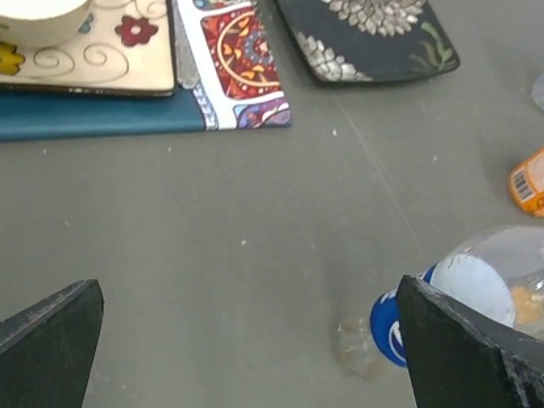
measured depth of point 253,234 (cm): 45
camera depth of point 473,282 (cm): 28
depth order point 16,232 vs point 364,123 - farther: point 364,123
